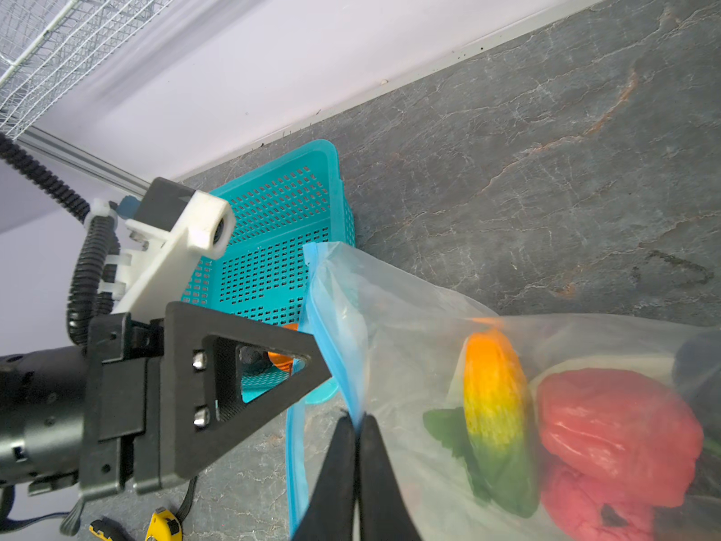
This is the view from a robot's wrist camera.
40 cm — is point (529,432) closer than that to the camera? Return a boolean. True
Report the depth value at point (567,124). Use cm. Roughly 32.4 cm.
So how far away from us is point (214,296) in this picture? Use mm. Roughly 524 mm.
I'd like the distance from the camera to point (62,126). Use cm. Roughly 57.9 cm.
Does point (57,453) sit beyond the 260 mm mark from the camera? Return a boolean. False
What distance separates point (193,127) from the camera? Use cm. Roughly 57.8 cm.
